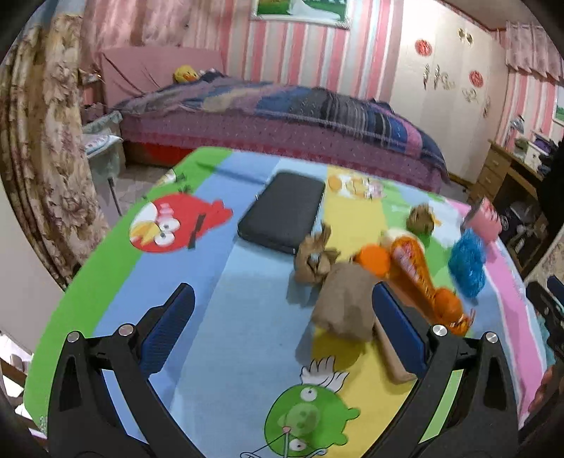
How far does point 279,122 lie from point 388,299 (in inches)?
40.55

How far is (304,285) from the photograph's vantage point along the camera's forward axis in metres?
0.204

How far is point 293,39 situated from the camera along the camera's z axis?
2.081 meters

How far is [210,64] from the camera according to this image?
215.7 centimetres

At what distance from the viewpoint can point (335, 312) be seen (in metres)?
0.145

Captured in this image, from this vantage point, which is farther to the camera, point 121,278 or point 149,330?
point 121,278

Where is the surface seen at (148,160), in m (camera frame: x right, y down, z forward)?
(-0.940, -0.453, 1.285)

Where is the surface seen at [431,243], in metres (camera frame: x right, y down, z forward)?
(0.226, 0.029, 0.272)

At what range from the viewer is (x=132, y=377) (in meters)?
0.041

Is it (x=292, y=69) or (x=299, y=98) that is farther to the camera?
(x=292, y=69)

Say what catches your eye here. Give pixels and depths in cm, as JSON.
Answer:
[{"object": "orange snack wrapper", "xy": [418, 278], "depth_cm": 18.4}, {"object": "small brown paper ball", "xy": [418, 218], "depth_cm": 26.7}, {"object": "black case", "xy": [282, 211], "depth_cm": 26.5}, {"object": "crumpled blue plastic bag", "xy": [467, 262], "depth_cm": 20.7}]

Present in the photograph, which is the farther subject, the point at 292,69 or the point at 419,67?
the point at 292,69

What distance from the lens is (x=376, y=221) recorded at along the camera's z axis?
0.295m

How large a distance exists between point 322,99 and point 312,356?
123.0 cm

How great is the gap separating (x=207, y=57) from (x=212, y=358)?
3.081 meters

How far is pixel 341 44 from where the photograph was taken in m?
1.993

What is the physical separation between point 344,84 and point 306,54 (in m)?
0.652

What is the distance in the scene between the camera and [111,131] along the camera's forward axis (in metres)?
1.057
